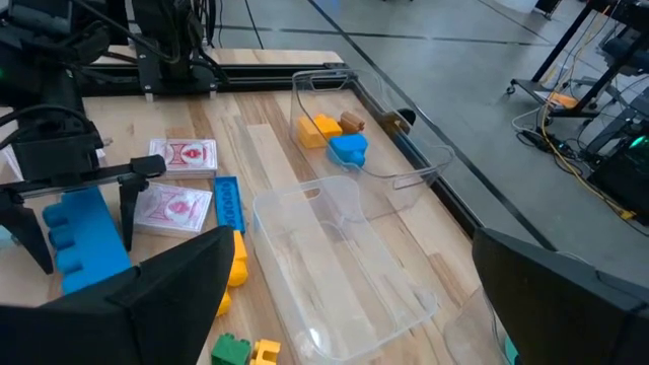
- required vertical end effector shift to the brick seen at (86, 243), wrist frame: 12.3 centimetres down
- the brick seen at (86, 243) ahead of fingertips along the gripper's pointing direction: 20.1 centimetres
- end effector lateral offset to the brick seen at (86, 243): 25.8 centimetres left
